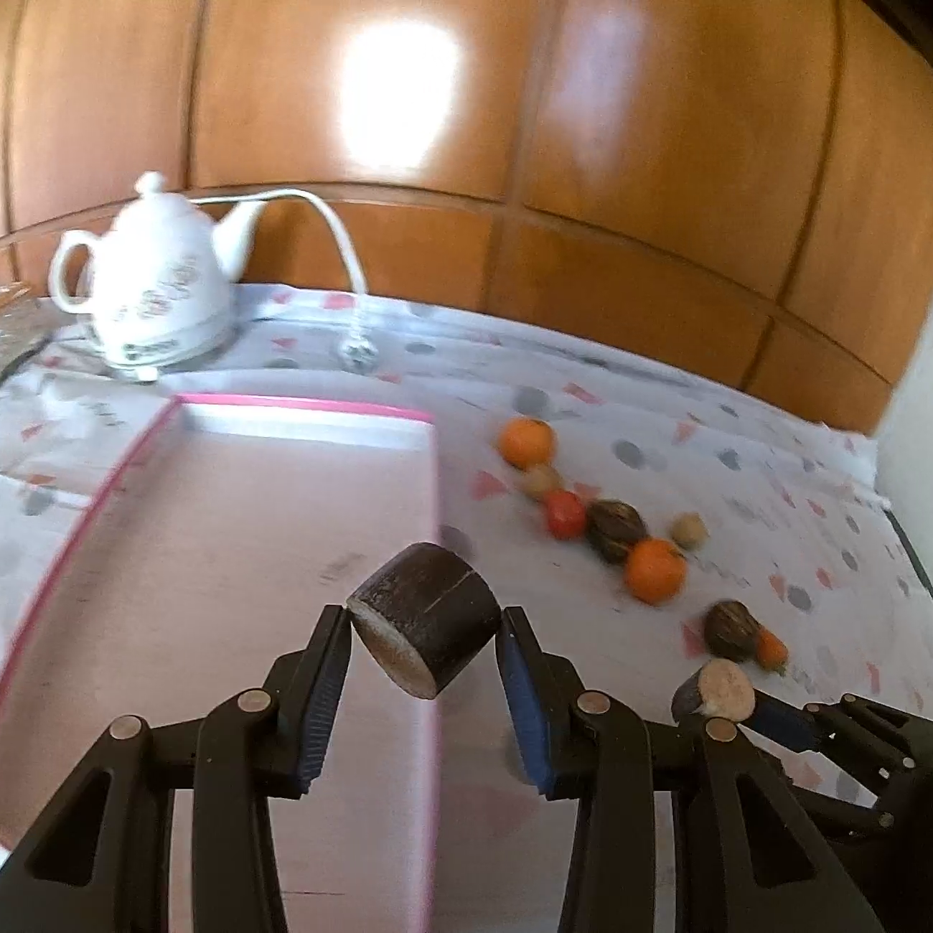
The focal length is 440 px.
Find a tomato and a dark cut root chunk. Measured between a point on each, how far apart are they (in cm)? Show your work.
Tomato: pixel (565, 514), depth ≈ 25.4 cm
Dark cut root chunk: pixel (425, 629), depth ≈ 10.3 cm
Gap across the image ≈ 8.9 cm
Depth gap = 25.4 - 10.3 = 15.1 cm
Total distance = √(gap across the image² + depth gap²) = √(8.9² + 15.1²) = 17.5 cm
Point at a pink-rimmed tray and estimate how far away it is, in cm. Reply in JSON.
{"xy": [311, 413], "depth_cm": 28.7}
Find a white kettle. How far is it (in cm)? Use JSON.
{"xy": [160, 288], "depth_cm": 29.7}
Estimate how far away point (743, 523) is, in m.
0.313
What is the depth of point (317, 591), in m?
0.208
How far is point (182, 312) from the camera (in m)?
0.323
